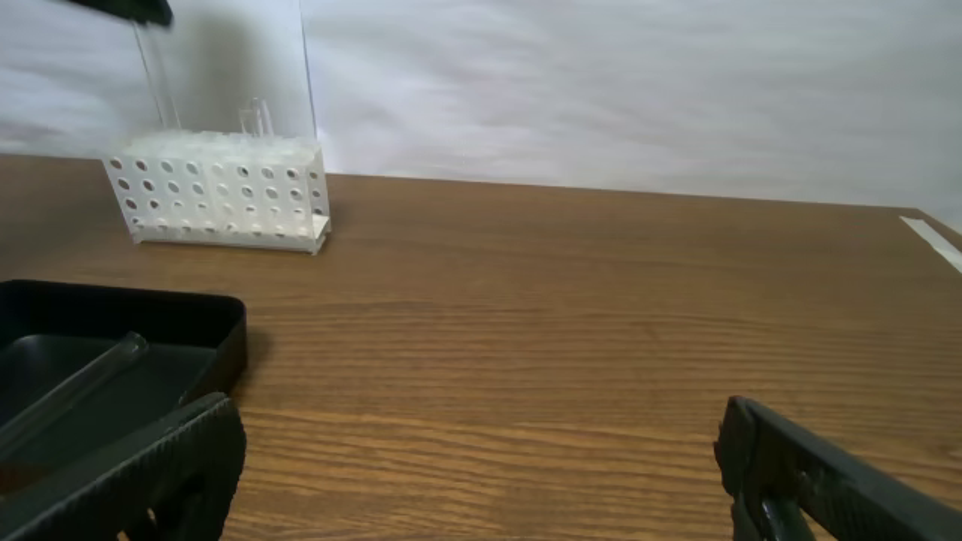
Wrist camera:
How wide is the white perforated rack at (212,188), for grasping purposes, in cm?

About 10.2cm.

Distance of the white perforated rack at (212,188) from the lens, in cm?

Around 43.9cm.

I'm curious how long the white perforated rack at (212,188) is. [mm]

My estimate is 188mm.

